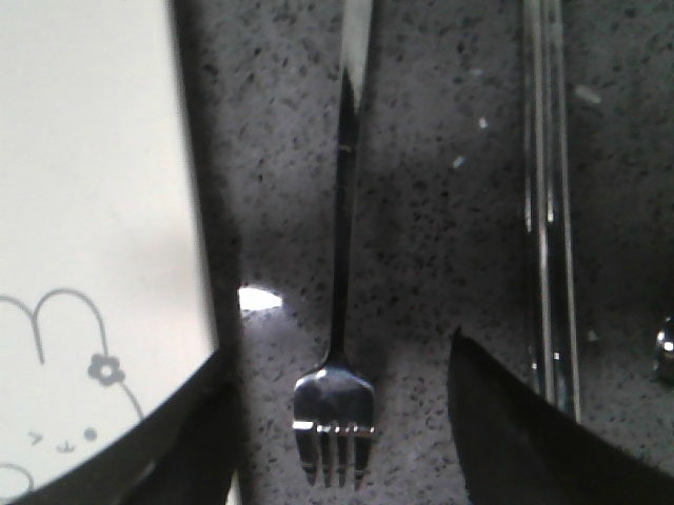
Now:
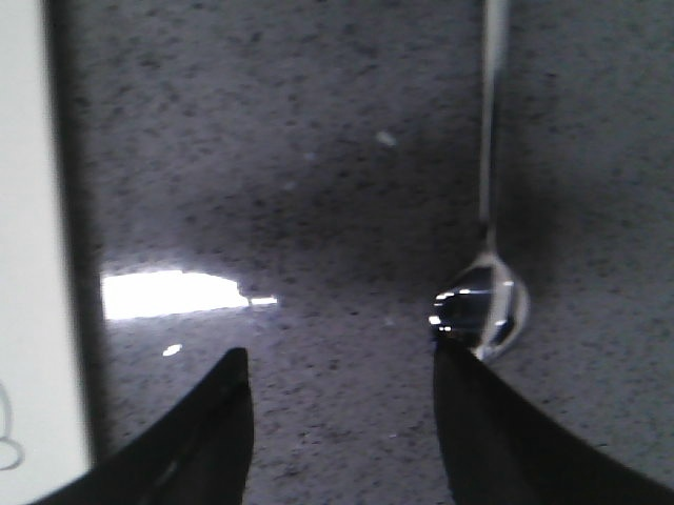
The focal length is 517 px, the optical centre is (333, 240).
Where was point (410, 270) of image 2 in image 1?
[622, 269]
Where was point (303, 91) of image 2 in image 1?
[483, 38]
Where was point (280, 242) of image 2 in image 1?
[449, 234]
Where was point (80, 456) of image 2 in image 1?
hidden
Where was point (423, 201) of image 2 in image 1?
[645, 176]
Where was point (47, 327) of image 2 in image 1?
[181, 334]
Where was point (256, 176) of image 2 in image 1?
[419, 151]
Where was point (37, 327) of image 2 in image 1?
[170, 334]
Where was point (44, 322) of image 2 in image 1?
[178, 328]
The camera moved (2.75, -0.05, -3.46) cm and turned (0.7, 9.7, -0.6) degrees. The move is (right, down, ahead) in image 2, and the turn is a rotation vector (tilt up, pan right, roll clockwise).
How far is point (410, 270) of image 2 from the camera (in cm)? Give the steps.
Same point in image 1: (622, 269)
Lens distortion: small
Without the rotation = (622, 269) rotated by (-0.7, -9.7, 0.6) degrees = (516, 275)
Disparity in x = 516 - 410 = 106 px
Pixels from centre = 516 - 333 = 183 px
Depth = (focal length × move right - pixels from centre × move ahead) / disparity = (517 × 2.75 - 183 × (-3.46)) / 106 = (1421.75 - (-633.18)) / 106 = 2054.93 / 106 = 19.4 cm
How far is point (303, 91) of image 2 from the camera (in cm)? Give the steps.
Same point in image 1: (483, 38)
Lens distortion: small
Without the rotation = (483, 38) rotated by (-0.7, -9.7, 0.6) degrees = (393, 53)
Disparity in x = 393 - 303 = 90 px
Pixels from centre = 393 - 333 = 60 px
Depth = (focal length × move right - pixels from centre × move ahead) / disparity = (517 × 2.75 - 60 × (-3.46)) / 90 = (1421.75 - (-207.6)) / 90 = 1629.35 / 90 = 18.1 cm
